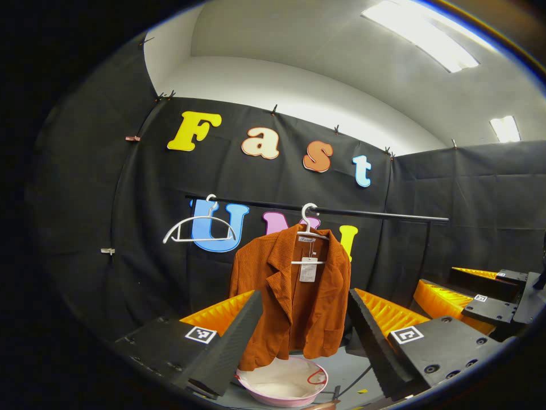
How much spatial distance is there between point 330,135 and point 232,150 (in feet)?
2.362

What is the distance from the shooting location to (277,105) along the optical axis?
48.42 inches

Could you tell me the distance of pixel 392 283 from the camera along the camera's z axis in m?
1.014

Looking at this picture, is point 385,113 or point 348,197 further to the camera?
point 385,113

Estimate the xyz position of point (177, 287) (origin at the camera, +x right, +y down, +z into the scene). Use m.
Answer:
(-0.599, 0.545, 0.881)

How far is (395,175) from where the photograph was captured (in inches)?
44.94

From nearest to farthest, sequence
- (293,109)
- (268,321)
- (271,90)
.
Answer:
(268,321) < (293,109) < (271,90)

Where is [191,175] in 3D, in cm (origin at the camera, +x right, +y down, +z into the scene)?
(-47.8, -18.8, 96.8)

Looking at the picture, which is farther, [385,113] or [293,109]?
[385,113]

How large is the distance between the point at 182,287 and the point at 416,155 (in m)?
1.796

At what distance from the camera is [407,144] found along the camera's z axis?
1626mm

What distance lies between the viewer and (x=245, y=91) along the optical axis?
54.53 inches

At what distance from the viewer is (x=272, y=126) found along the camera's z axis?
1.133 m

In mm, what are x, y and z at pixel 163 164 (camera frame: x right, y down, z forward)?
(-673, -271, 931)

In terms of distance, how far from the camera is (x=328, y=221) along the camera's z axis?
1.118 metres

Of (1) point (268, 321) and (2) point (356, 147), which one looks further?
(2) point (356, 147)

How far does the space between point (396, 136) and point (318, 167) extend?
134.2 cm

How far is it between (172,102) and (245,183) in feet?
3.050

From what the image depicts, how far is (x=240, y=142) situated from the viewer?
3.492 feet

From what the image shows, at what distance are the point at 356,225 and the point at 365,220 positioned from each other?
85 mm

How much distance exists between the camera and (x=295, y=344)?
19.42 inches

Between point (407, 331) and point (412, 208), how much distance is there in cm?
113.2

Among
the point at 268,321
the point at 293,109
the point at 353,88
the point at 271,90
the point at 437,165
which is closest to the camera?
the point at 268,321
